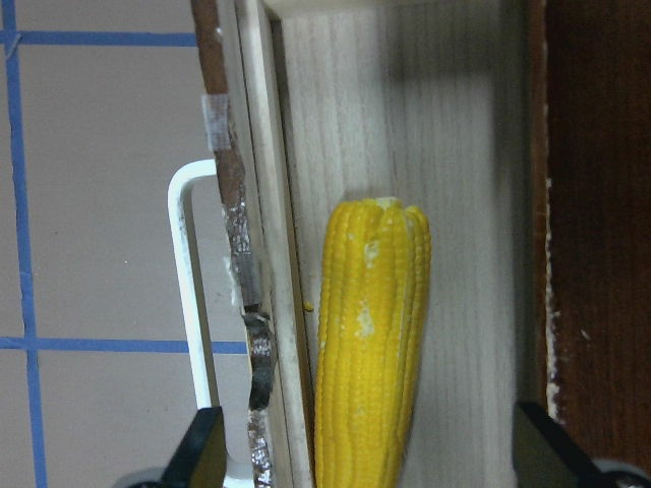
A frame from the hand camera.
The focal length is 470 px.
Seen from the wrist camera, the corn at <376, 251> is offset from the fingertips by 9mm right.
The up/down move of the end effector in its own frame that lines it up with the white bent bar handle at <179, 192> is 75mm up.
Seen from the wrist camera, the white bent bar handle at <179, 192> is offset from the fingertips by 83mm left.
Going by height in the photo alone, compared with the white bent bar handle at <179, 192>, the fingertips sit lower.
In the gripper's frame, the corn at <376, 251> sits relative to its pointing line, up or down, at 49mm up.
